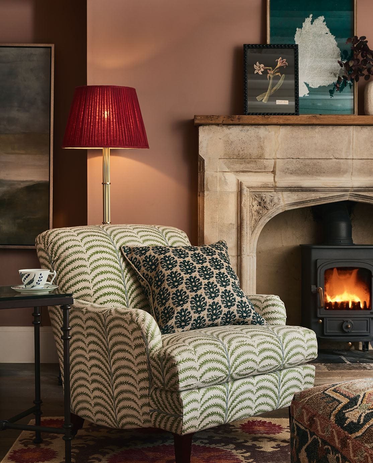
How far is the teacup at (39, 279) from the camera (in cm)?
202.5
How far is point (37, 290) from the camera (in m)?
2.008
